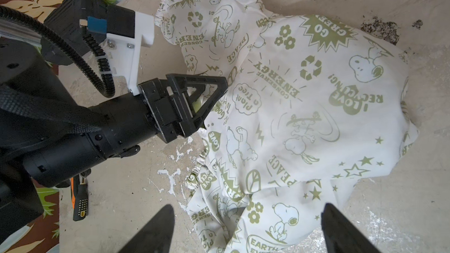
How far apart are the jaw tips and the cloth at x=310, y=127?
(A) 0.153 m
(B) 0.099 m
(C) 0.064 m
A
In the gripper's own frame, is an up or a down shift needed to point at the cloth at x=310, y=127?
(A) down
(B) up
A
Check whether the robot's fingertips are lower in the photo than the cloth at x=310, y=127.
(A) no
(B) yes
B
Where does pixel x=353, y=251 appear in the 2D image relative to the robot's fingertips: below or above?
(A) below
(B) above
A
